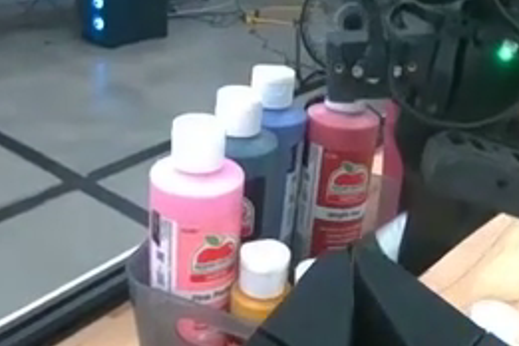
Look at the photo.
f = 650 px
Input: will need to grip the pink bottle located at (193, 177), how wide is it
Output: 4.7 centimetres
Input: I need the length of the pink bottle located at (193, 177).
Output: 9.9 centimetres
Input: Quick check: how far is the pink bottle located at (193, 177) from the grey-blue bottle located at (255, 154)?
Output: 5.4 centimetres
Input: What's the distance to the pink bottle located at (193, 177) from the camera position?
Output: 32.6 centimetres
